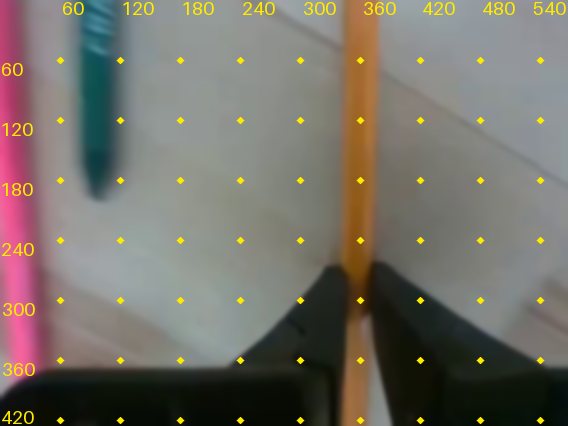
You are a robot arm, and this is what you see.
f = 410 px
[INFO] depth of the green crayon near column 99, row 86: 8.9 centimeters
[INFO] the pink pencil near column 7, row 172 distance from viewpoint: 9.9 centimeters
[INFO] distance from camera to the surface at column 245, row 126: 8.9 centimeters
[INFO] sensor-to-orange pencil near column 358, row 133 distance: 8.6 centimeters
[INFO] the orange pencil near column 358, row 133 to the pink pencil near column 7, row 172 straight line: 8.0 centimeters
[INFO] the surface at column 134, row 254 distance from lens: 10.1 centimeters
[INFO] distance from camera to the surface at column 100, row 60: 8.8 centimeters
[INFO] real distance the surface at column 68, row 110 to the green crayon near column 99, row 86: 1.0 centimeters
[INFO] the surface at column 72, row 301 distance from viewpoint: 10.7 centimeters
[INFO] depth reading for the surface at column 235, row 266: 9.8 centimeters
